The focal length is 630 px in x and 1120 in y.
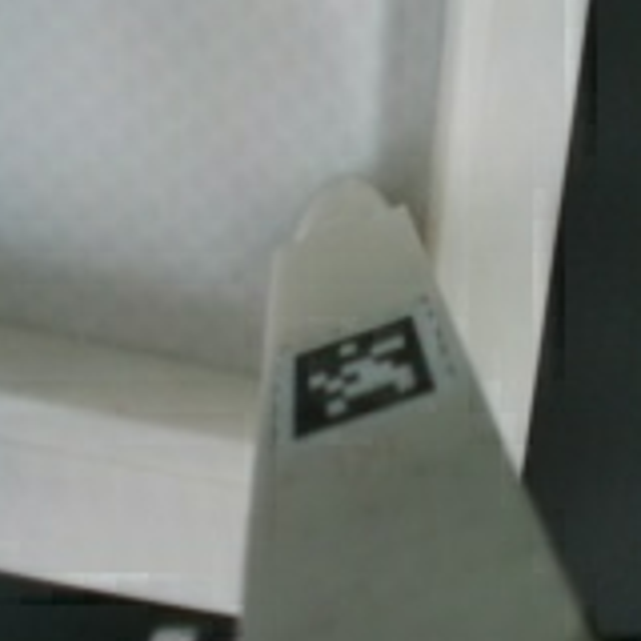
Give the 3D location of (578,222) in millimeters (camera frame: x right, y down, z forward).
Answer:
(72, -16, 173)

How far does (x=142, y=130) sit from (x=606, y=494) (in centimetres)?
14.7

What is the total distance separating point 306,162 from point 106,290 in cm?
5.8

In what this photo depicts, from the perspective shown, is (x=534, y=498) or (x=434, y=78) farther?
(x=534, y=498)

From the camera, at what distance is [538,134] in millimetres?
143

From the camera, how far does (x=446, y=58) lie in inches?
6.22

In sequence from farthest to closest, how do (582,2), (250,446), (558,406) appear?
(558,406)
(250,446)
(582,2)

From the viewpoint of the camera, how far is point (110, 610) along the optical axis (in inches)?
7.82

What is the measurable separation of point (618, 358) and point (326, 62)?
0.098m

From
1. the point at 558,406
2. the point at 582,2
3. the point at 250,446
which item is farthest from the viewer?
the point at 558,406

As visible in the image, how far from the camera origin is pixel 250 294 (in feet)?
0.580

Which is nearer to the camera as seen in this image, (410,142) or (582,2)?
(582,2)

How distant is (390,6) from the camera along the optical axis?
0.531 ft

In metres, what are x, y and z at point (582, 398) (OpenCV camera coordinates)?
(0.078, 0.013, 0.182)

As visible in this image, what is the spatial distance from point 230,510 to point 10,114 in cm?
8.0

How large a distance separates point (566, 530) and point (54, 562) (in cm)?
14.4

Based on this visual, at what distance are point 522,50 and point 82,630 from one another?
0.159 meters

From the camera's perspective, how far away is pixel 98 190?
173 mm

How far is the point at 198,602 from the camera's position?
164 mm

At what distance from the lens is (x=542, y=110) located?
14.2 centimetres

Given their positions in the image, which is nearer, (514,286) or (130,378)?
(514,286)

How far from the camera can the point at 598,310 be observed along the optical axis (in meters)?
0.177

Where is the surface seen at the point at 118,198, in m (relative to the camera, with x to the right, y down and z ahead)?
(-0.053, -0.018, 0.173)
